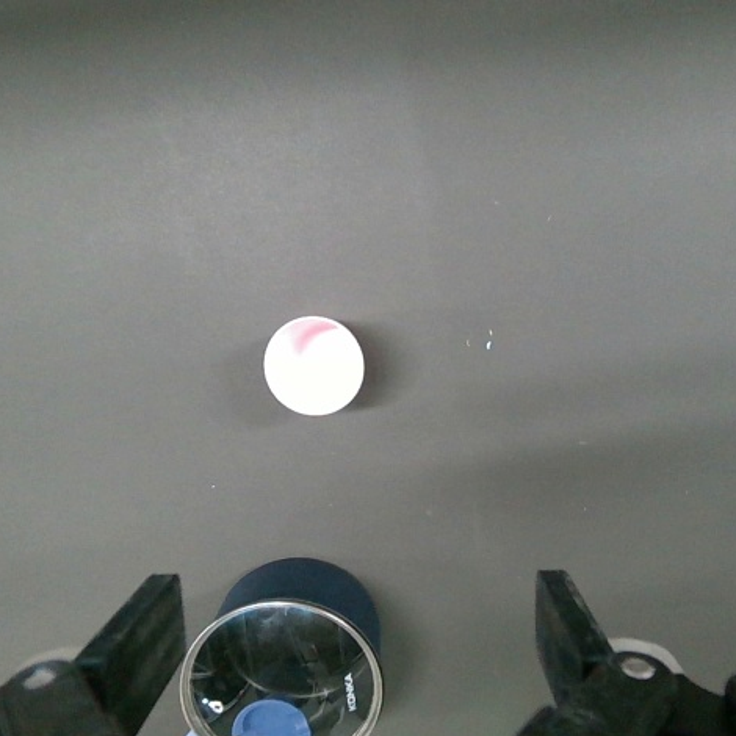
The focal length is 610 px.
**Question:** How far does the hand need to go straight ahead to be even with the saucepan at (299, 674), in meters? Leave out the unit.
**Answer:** 0.342

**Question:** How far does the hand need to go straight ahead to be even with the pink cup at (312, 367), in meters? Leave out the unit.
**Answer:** 0.308

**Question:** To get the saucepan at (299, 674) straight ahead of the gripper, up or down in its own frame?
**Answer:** down

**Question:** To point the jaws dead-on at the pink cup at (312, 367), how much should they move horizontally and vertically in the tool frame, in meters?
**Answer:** left by 0.057 and up by 0.047

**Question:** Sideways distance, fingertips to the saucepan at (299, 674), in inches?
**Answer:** left by 3.0

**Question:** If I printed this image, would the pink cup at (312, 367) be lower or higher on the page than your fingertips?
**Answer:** higher

